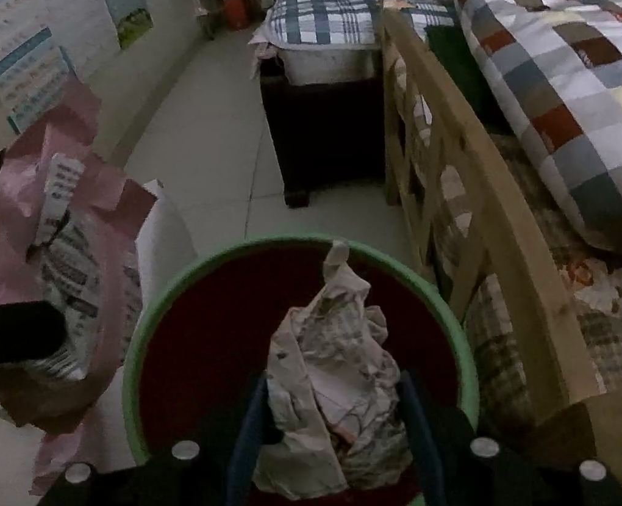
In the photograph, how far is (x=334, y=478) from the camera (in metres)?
0.091

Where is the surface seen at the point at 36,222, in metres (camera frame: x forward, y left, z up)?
(0.100, 0.091, 0.012)

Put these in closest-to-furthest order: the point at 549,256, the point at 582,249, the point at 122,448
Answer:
the point at 549,256, the point at 122,448, the point at 582,249

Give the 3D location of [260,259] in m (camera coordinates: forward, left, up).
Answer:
(0.308, 0.041, -0.005)

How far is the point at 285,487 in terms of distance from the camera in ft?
0.324

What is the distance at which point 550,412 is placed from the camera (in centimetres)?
15.6

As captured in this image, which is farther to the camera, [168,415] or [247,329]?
[247,329]

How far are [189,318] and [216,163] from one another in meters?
1.031

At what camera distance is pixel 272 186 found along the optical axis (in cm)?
110.4

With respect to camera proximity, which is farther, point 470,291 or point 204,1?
point 204,1

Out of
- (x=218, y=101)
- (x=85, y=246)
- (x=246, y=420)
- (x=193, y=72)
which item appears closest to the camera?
(x=246, y=420)

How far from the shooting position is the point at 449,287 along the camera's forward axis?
433mm

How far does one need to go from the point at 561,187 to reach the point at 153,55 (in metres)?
1.934

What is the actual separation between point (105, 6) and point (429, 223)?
62.74 inches

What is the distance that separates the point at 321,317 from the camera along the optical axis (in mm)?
116

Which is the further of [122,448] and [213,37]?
[213,37]

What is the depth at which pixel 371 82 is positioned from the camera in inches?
31.13

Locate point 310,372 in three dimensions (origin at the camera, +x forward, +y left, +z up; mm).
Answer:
(106, 0, -35)

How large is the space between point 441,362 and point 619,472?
151 mm

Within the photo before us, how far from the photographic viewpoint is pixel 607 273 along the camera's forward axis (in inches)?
11.73

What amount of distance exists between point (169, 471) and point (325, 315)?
6.6cm

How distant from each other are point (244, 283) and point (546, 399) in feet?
0.812

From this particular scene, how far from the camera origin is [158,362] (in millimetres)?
267
